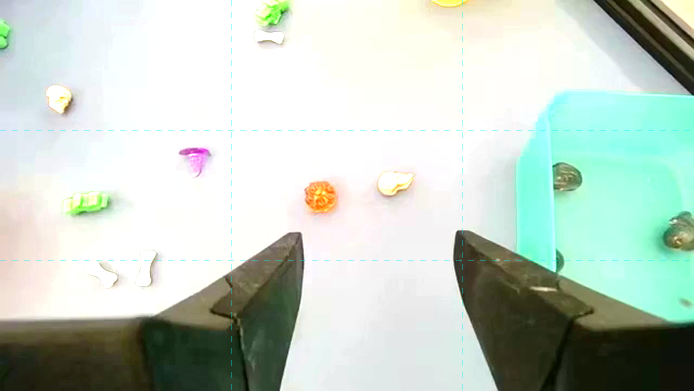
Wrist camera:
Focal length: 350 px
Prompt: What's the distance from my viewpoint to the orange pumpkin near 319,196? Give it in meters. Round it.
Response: approx. 0.26 metres

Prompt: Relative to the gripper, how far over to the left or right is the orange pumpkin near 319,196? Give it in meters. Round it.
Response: left by 0.03 metres

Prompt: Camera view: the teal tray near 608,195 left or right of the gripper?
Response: right

